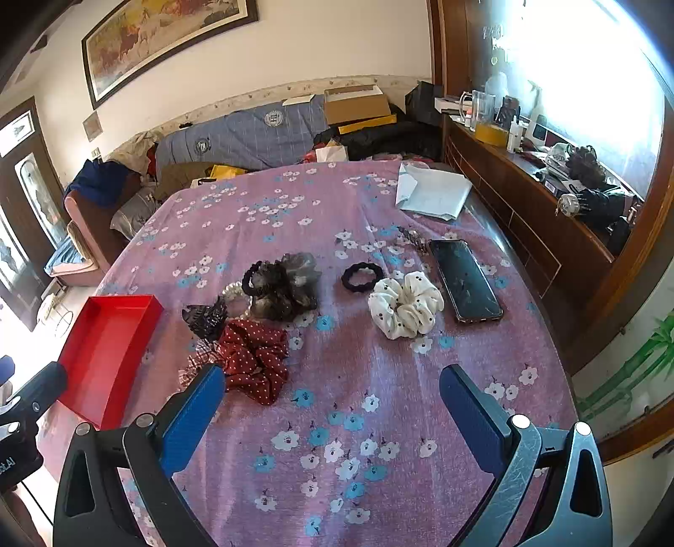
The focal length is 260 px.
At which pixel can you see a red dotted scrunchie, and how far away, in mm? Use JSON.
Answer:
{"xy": [255, 357], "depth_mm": 265}

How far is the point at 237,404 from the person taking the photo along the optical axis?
26.2 centimetres

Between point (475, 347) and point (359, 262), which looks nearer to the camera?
point (475, 347)

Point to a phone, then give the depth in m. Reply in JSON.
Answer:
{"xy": [465, 280], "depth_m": 0.340}

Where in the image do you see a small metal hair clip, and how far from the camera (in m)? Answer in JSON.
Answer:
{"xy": [410, 237], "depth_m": 0.413}

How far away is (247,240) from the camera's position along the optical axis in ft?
1.546

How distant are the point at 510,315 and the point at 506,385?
4.13 inches

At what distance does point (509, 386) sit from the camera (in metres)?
0.237

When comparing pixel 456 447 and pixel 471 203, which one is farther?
pixel 471 203

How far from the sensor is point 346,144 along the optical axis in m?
1.146

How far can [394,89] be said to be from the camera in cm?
133.8

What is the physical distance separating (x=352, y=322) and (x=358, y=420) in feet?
0.412

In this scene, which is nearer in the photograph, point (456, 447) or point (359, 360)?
point (456, 447)

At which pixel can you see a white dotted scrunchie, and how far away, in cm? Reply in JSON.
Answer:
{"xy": [406, 305], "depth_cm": 29.9}

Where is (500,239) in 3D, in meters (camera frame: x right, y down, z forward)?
(0.307, -0.093, 0.396)

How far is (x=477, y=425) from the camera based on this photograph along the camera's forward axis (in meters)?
0.070

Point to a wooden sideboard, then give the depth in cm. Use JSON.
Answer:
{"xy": [526, 210], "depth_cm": 45.8}

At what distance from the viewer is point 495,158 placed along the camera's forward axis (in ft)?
1.745

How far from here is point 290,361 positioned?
29.7cm

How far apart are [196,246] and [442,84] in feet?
4.953

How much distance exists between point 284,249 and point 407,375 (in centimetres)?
28.9

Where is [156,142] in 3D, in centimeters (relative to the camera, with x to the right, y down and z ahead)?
(-149.7, -125.9, 154.2)

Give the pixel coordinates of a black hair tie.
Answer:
(362, 276)
